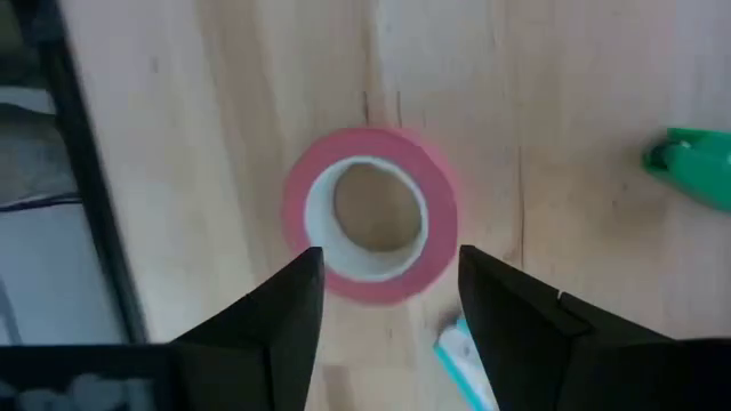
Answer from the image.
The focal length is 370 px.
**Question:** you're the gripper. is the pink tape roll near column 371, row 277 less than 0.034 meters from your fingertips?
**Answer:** yes

